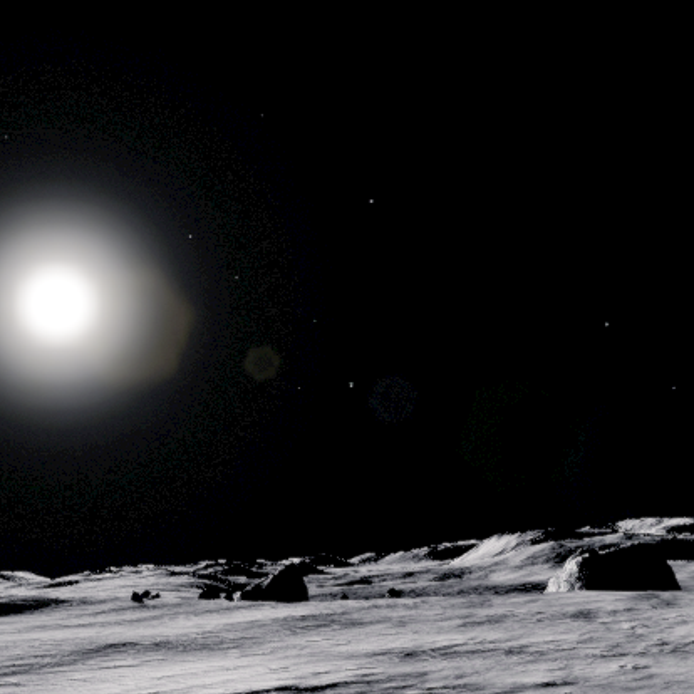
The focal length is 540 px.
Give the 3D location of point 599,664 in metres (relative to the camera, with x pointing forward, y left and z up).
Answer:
(18.79, -8.87, -11.44)

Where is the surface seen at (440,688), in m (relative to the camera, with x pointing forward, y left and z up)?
(15.94, -2.80, -10.61)

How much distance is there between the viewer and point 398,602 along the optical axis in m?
57.1

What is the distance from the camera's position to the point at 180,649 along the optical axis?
3034 cm

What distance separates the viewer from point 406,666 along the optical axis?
802 inches

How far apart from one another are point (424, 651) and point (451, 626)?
12646 millimetres

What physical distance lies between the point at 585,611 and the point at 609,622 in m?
8.28

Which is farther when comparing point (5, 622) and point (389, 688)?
point (5, 622)

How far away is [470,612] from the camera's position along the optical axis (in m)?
43.8

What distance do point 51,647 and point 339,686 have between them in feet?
90.6

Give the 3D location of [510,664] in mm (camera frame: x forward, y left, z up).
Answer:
(19634, -6039, -12061)

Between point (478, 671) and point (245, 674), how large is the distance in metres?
8.97

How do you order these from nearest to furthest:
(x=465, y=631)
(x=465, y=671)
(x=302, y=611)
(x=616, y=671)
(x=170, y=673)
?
1. (x=616, y=671)
2. (x=465, y=671)
3. (x=170, y=673)
4. (x=465, y=631)
5. (x=302, y=611)

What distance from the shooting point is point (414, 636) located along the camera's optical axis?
31.0 meters

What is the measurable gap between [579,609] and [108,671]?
3449 cm

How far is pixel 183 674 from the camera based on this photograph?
21284 millimetres

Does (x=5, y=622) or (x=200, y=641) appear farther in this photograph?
(x=5, y=622)

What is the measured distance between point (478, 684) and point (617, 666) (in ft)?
18.6

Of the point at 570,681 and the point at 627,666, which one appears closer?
the point at 570,681

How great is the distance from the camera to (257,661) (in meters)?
24.2

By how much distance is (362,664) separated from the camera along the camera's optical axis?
21.3 m

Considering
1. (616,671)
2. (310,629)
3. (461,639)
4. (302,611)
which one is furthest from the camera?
(302,611)

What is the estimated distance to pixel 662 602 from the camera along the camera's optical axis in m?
41.8
